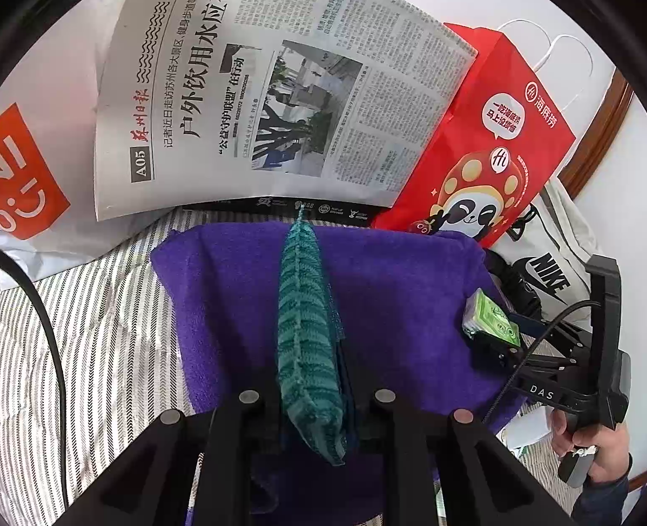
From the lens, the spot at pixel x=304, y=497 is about 10.7 cm away.
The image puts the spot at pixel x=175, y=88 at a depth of 11.3 cm.
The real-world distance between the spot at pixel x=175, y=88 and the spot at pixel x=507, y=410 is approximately 37.0 cm.
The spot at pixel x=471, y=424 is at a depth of 5.9 cm.
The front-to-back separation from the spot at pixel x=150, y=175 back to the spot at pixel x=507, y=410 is 5.8 cm.
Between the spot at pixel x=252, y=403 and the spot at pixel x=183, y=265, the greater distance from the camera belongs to the spot at pixel x=183, y=265.
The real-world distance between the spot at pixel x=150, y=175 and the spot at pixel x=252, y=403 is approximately 12.6 cm.
